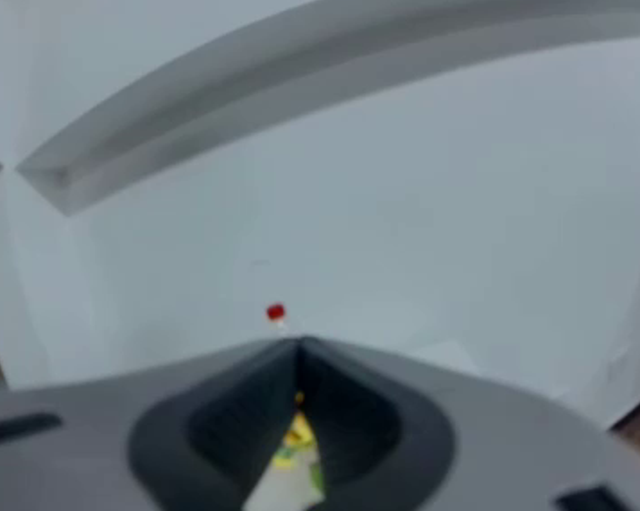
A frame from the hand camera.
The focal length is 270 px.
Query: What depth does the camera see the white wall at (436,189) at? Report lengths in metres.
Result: That's 0.551 m.
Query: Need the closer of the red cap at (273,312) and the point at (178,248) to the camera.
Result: I'd say the red cap at (273,312).
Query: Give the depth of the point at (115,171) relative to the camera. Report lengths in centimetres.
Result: Looks like 58.6 cm.
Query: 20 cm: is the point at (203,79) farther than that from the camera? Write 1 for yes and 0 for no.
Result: 1
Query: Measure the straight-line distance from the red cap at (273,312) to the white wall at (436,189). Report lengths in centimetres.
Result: Around 41.6 cm.
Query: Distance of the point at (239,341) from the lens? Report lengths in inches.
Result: The depth is 25.1 in.
